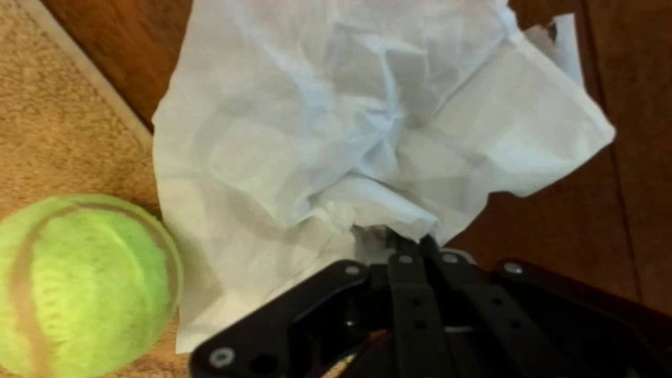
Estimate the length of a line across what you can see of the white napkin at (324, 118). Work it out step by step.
True size ≈ 14.0 cm
Edges: (158, 190), (522, 34)
Size in pixels = sqrt((522 - 158)^2 + (190 - 34)^2) = 396 px
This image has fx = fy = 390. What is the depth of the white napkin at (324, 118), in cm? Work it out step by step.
Distance = focal length * true size / size in pixels = 390 * 14.0 / 396 = 13.8 cm
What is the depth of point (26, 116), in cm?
14.2
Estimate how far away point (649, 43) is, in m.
0.14
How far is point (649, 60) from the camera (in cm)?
13.9
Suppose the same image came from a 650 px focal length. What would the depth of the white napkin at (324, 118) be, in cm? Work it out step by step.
Distance = focal length * true size / size in pixels = 650 * 14.0 / 396 = 23.0 cm
